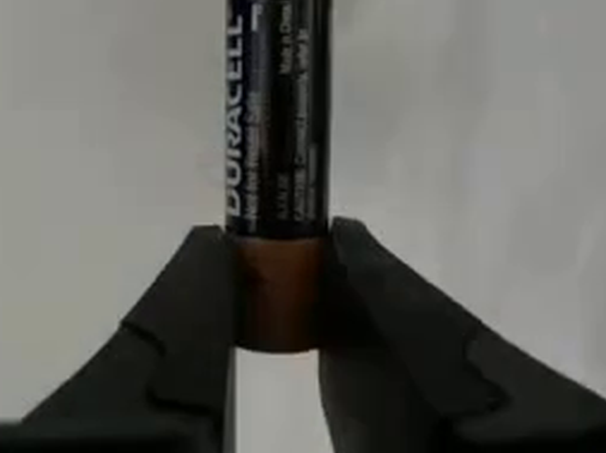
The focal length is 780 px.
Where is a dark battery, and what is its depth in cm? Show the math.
Position in the image: (276, 1)
Opposite edges: (227, 104), (330, 106)
Size in the image = √((330 - 227)² + (106 - 104)²) = 103 px
Real size ≈ 1.3 cm
Depth = focal length × real size / size in the image = 780 × 1.3 / 103 = 9.8 cm
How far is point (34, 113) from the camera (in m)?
0.276
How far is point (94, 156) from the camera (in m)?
0.268
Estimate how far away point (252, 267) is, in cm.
9.6
